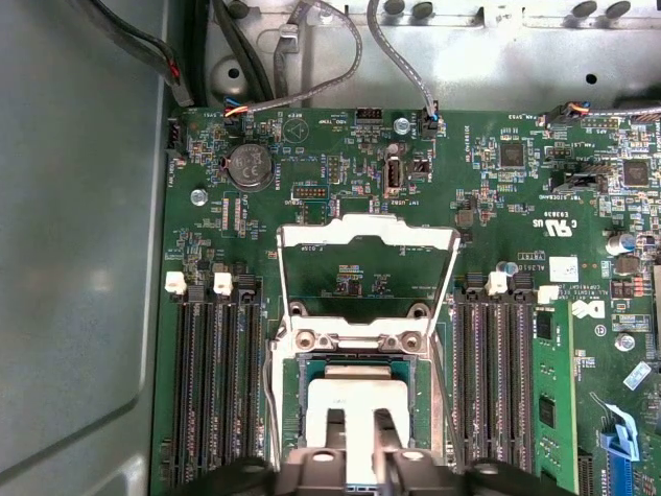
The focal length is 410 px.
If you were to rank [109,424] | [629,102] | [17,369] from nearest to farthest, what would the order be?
[17,369] < [109,424] < [629,102]

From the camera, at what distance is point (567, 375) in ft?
0.50

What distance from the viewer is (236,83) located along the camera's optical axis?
0.705 ft

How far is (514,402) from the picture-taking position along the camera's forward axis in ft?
0.58

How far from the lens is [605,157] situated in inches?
7.62

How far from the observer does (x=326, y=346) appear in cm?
18.2

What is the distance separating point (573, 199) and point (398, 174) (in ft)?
0.28

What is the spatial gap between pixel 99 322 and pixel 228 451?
80 millimetres

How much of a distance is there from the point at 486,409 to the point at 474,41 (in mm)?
184

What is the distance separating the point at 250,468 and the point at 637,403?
7.00 inches

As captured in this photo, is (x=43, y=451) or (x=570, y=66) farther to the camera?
(x=570, y=66)

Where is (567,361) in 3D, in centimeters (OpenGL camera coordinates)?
(8.9, -4.3, -15.3)

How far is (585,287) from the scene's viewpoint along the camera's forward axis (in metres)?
0.19

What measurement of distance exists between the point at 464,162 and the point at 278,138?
89 millimetres

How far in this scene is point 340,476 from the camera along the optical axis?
94mm

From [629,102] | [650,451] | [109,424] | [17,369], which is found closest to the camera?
[17,369]

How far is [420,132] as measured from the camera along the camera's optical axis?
0.20 metres

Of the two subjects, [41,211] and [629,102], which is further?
[629,102]

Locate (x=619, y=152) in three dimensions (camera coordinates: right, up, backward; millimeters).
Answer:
(137, 45, -194)

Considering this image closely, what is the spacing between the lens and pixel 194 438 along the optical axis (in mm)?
180

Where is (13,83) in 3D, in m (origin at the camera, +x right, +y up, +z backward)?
(-0.081, 0.042, -0.105)

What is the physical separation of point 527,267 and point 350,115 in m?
0.11
